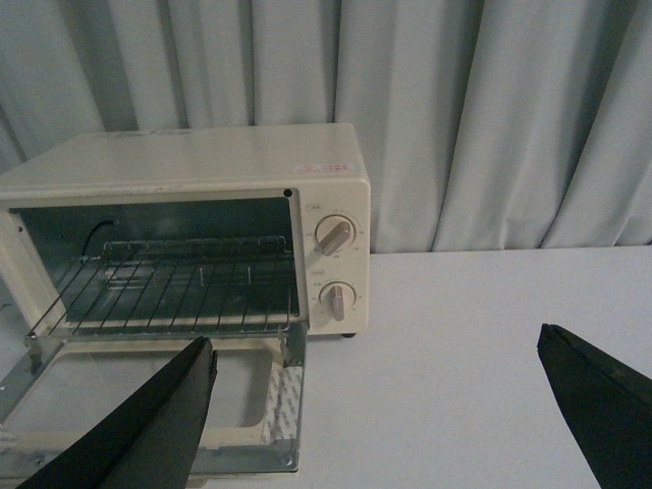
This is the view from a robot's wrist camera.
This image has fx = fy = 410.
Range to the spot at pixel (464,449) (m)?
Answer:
0.354 m
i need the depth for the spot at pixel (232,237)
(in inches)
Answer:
21.5 in
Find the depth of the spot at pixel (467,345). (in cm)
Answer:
46.1 cm
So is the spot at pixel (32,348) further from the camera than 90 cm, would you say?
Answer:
No
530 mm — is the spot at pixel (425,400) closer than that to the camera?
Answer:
Yes
